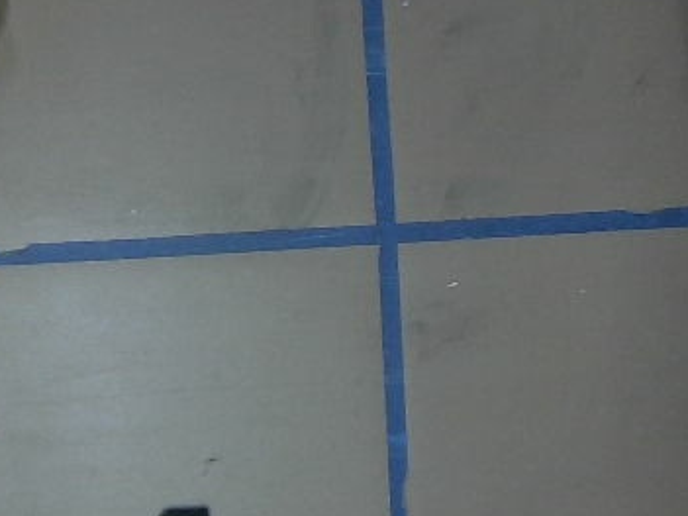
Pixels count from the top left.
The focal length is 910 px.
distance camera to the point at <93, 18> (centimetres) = 43.2
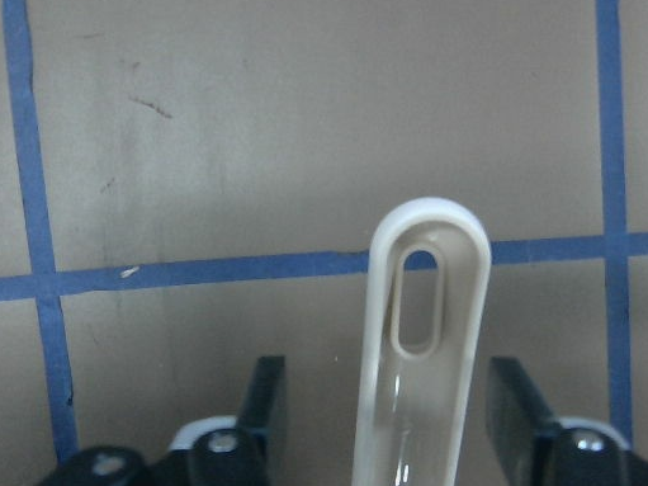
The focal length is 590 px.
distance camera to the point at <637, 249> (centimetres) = 24.1
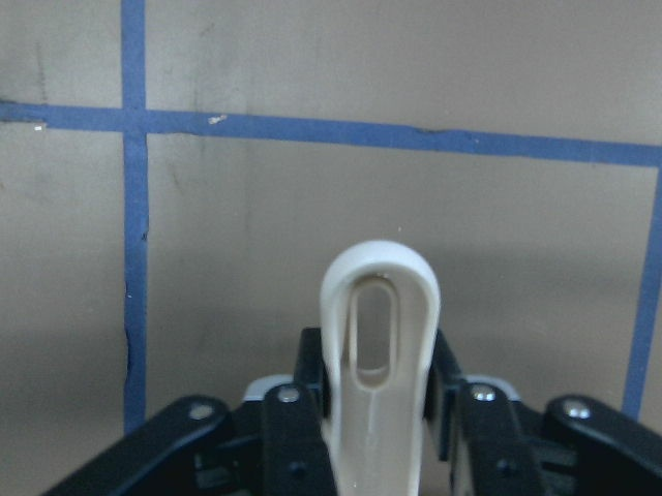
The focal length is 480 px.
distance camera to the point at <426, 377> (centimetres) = 13.5
